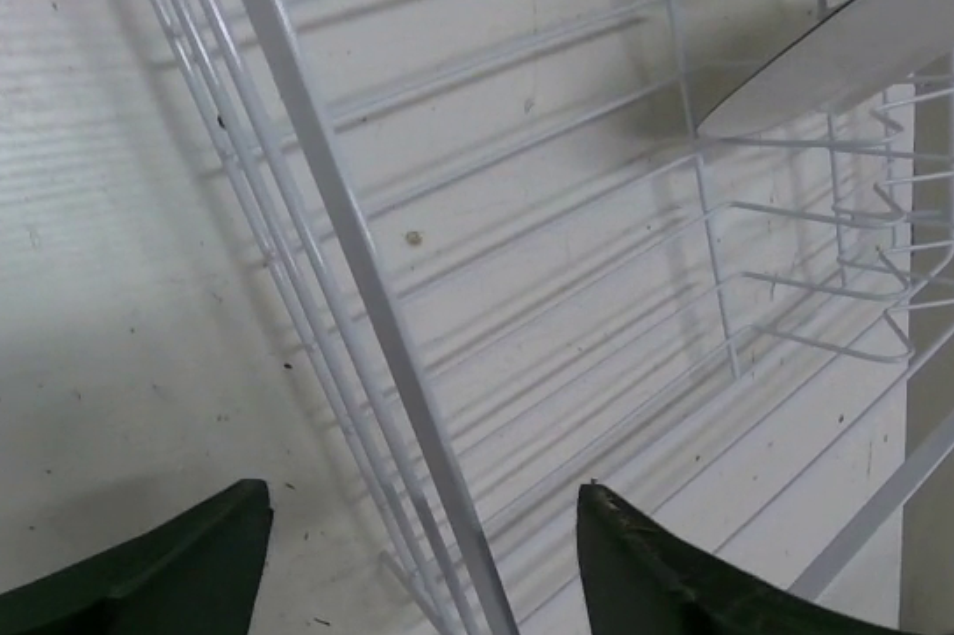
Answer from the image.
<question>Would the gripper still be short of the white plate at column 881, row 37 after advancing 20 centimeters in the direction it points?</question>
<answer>No.</answer>
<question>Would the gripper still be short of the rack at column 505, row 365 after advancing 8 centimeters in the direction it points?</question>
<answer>Yes.</answer>
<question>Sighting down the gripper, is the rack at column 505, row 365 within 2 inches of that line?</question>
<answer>No.</answer>
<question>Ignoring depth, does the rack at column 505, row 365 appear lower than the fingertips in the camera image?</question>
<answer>No.</answer>
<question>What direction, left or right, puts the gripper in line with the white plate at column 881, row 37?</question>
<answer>Right, that's it.</answer>
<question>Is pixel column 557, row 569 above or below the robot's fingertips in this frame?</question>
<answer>Pixel column 557, row 569 appears below the robot's fingertips in the frame.</answer>
